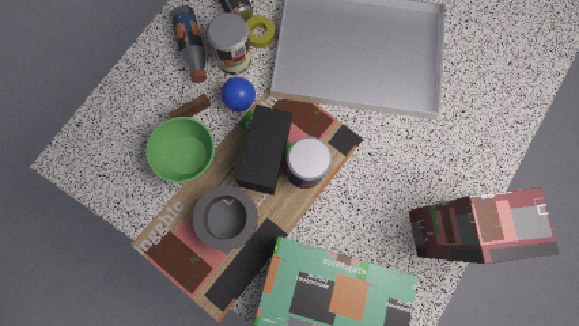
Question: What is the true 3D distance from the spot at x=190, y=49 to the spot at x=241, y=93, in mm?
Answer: 140 millimeters

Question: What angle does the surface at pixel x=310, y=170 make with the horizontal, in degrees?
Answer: 2°

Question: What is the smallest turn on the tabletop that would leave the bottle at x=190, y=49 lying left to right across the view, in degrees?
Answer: 74°

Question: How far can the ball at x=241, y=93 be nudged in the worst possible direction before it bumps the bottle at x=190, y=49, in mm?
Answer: 42 millimeters

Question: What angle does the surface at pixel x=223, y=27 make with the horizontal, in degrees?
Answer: 0°

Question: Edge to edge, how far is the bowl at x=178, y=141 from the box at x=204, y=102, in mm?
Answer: 9 millimeters

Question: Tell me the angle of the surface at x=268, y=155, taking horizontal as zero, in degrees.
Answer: 0°

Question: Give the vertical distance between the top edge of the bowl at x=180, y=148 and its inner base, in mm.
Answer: 48 millimeters

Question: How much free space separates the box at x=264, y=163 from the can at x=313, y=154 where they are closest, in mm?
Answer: 8 millimeters

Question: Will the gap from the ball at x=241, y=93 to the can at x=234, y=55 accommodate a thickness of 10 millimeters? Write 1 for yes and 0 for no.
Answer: 1

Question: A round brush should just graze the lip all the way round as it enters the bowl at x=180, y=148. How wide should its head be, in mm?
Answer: 114 millimeters

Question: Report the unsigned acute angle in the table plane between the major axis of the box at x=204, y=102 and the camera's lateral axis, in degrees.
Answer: 31°

